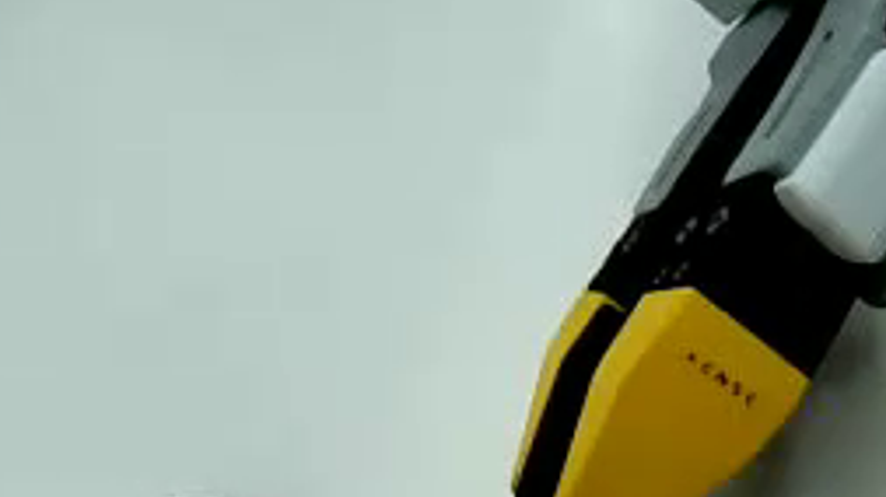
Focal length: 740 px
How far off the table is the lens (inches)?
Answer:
5.8 inches
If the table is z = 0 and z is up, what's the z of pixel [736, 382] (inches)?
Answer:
2.4 inches
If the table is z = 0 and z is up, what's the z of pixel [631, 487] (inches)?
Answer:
1.8 inches
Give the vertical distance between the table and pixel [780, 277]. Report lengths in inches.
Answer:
2.8 inches
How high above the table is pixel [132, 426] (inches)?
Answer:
0.0 inches
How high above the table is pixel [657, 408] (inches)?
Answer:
2.2 inches
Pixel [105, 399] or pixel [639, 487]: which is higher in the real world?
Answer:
Pixel [639, 487]
